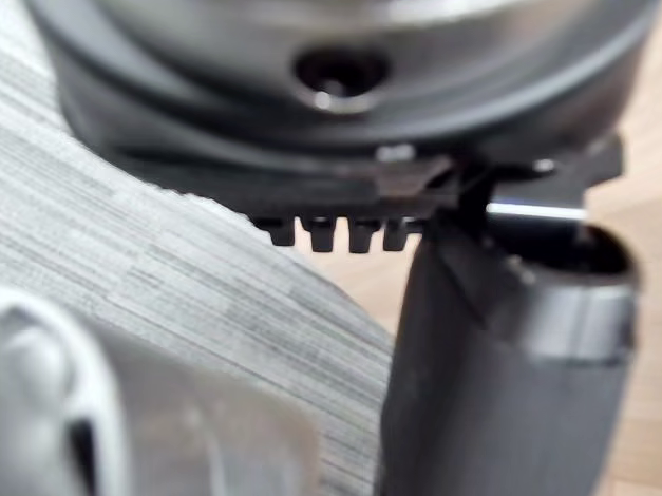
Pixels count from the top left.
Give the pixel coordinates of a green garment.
not in this picture
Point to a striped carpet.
column 151, row 267
